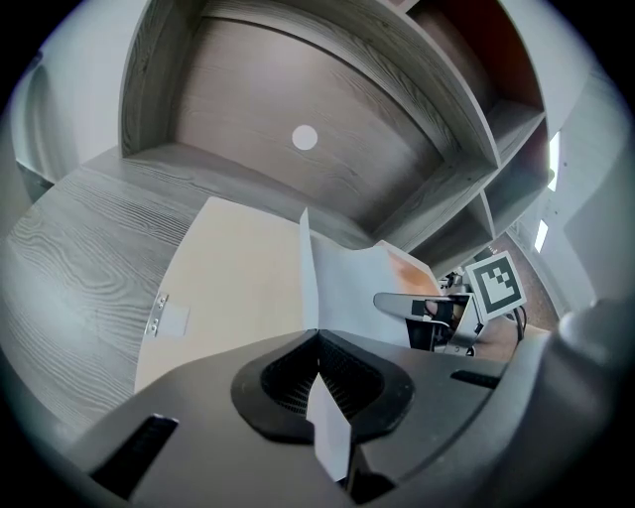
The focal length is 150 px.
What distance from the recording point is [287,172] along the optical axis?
0.312 metres

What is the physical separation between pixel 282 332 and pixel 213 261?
10.1 centimetres

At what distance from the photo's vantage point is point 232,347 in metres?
0.105

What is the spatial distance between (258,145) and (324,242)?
0.254 metres

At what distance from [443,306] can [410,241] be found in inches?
7.86

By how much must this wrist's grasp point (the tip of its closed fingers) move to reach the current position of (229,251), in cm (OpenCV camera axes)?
(-10.5, -5.7, 4.3)

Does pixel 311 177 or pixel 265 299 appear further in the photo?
pixel 311 177

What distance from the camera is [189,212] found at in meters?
0.155

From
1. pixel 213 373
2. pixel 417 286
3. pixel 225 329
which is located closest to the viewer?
pixel 213 373

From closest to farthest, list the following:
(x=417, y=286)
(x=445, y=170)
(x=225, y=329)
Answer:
(x=225, y=329) < (x=445, y=170) < (x=417, y=286)

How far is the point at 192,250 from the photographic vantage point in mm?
129

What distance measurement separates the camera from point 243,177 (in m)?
0.264

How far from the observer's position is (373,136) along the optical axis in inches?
9.99

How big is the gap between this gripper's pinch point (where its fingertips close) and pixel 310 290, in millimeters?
64

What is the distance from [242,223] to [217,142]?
9.51 inches

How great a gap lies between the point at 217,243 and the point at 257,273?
0.057m

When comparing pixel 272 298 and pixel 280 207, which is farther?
pixel 280 207

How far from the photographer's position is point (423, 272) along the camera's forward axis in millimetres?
332

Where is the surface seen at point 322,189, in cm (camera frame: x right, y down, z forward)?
(1.5, -16.1, 34.7)

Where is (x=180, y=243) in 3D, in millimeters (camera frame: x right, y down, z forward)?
(-146, -12, 127)

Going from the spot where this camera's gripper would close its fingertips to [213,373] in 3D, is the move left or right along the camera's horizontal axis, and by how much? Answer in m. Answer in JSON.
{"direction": "left", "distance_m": 0.054}

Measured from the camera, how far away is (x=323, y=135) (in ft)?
0.841

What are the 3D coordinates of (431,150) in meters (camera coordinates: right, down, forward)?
(0.268, -0.246, 0.257)

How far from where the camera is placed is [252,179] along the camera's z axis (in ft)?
0.903

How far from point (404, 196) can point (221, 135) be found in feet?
1.524

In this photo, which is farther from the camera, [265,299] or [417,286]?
[417,286]

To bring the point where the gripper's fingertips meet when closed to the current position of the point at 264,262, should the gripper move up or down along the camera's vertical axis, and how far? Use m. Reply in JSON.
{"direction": "up", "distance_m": 0.045}
